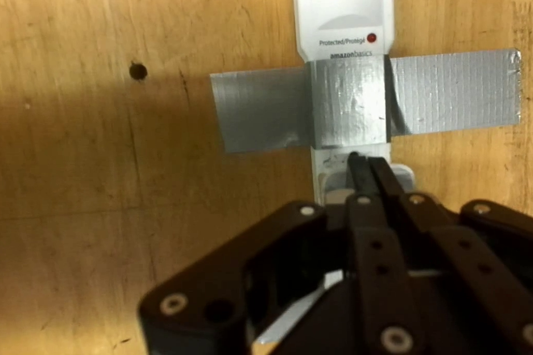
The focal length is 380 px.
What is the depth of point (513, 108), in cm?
24.4
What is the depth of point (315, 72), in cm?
20.3
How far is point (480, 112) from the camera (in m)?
0.242
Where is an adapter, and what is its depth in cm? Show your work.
Location: (344, 10)
Opposite edges: (295, 22), (393, 19)
Size in the image = √((393 − 295)² + (22 − 19)²) = 98 px
Physical size ≈ 5.1 cm
Distance from the camera = focal length × physical size ÷ size in the image = 380 × 5.1 ÷ 98 = 19.8 cm
